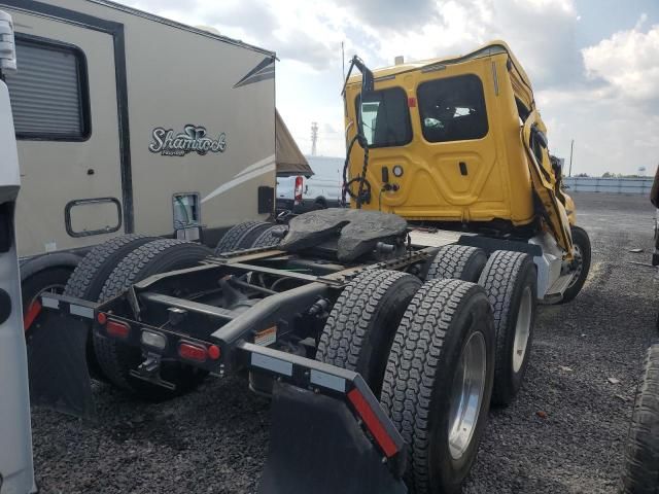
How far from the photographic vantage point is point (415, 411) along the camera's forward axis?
2492mm

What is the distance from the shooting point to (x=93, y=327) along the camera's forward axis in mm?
3000

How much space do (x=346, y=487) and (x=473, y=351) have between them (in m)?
1.21

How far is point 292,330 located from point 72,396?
1.38 metres

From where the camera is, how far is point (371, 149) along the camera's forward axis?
20.4 feet

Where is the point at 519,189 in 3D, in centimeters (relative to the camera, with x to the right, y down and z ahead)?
(193, -58, 551)

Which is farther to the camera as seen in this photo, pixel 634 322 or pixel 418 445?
pixel 634 322

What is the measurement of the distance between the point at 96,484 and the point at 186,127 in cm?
374

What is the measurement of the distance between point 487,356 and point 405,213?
3241 millimetres

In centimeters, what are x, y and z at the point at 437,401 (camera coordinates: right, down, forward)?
(50, 72, 251)

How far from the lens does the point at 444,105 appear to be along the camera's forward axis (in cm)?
567

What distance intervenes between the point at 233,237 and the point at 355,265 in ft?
4.97

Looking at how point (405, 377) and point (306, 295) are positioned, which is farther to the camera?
point (306, 295)

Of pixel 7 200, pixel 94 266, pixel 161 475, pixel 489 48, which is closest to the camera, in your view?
pixel 7 200

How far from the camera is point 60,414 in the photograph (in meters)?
3.61

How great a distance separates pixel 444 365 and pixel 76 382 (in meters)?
2.15

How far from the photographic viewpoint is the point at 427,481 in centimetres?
256

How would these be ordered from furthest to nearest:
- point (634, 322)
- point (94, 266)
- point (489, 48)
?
point (634, 322)
point (489, 48)
point (94, 266)

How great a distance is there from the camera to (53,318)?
320 centimetres

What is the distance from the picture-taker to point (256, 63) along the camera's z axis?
21.4ft

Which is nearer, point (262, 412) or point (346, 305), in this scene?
point (346, 305)

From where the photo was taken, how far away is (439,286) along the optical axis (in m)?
2.97

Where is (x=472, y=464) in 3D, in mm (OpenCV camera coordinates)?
(785, 1199, 2979)
